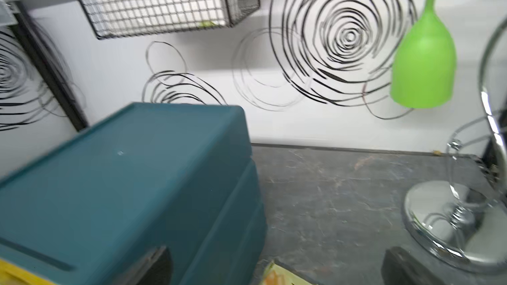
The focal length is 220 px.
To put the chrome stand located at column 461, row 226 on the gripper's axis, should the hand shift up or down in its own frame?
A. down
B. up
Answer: A
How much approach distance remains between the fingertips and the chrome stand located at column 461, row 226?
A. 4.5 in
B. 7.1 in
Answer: B
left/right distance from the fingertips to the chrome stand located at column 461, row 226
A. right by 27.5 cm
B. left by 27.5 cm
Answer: A
